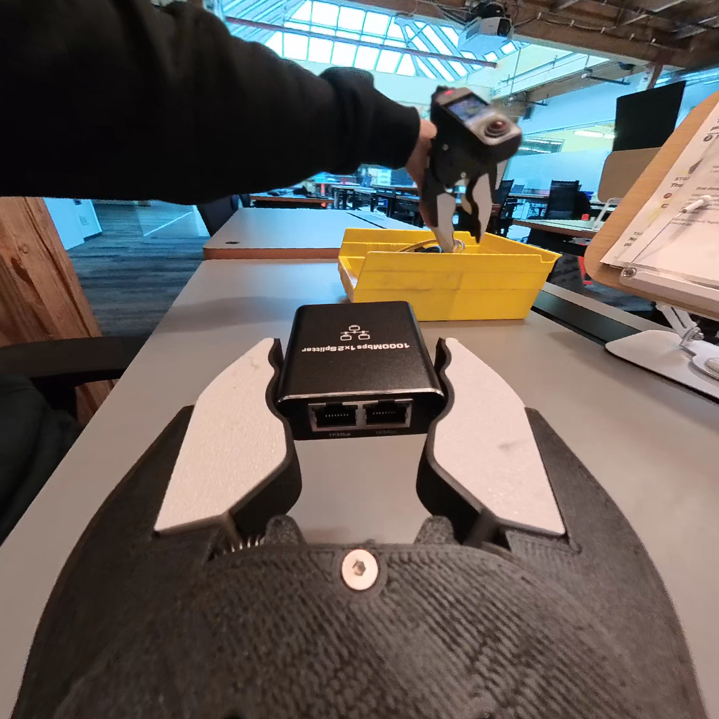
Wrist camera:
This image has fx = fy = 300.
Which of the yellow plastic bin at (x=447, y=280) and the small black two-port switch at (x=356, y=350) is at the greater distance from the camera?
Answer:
yellow plastic bin
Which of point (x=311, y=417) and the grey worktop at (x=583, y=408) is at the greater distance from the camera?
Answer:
grey worktop at (x=583, y=408)
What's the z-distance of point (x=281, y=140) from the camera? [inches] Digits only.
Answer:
12.1
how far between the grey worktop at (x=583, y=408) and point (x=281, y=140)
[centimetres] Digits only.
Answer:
40.0
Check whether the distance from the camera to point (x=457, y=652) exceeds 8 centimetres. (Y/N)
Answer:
N
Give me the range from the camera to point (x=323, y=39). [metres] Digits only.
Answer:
4.955
